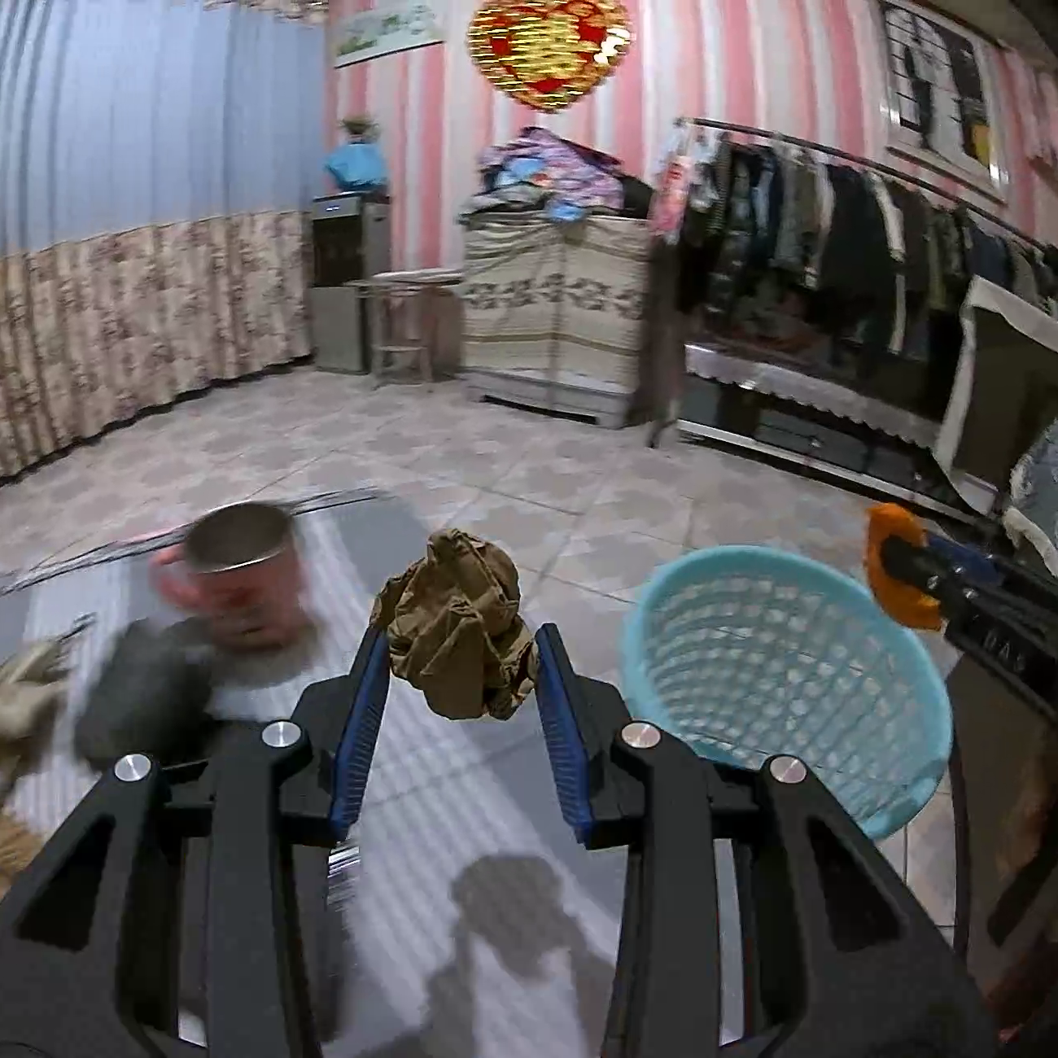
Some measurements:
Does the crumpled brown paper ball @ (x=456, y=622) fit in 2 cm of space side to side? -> no
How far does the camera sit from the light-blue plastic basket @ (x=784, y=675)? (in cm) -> Roughly 36.0 cm from the viewpoint.
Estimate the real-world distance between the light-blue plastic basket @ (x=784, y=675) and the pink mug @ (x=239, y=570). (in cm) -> Estimated: 43.2 cm.
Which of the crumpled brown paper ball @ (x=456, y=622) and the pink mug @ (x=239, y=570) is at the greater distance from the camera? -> That's the pink mug.
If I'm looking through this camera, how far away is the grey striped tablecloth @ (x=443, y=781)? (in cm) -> I'd estimate 21.2 cm.
